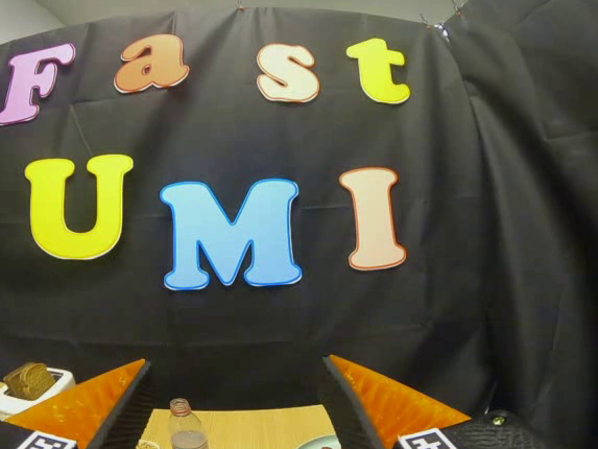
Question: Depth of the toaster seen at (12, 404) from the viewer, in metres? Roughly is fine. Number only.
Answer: 0.35

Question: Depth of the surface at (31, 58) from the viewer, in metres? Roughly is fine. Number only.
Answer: 0.73

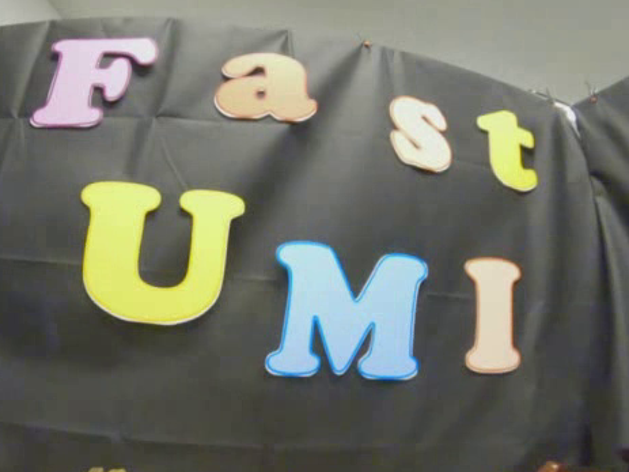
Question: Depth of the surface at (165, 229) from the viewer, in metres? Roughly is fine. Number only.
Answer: 0.91

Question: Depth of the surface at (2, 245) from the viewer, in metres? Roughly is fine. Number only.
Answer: 0.79

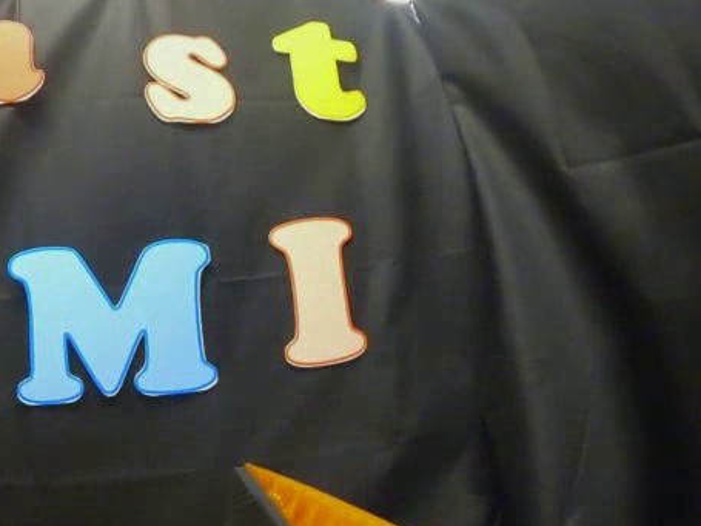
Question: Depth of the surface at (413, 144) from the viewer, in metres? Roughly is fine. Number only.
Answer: 1.13

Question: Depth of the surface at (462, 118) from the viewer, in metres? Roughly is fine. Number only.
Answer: 1.17

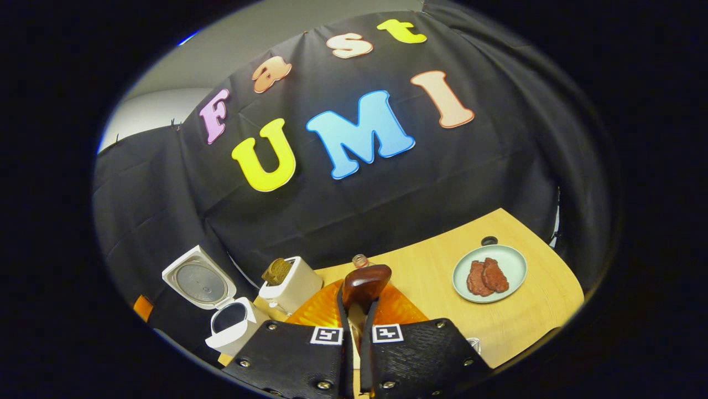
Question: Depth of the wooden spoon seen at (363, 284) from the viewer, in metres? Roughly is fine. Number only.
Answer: 0.09

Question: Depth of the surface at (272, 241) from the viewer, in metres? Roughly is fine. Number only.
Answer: 0.83

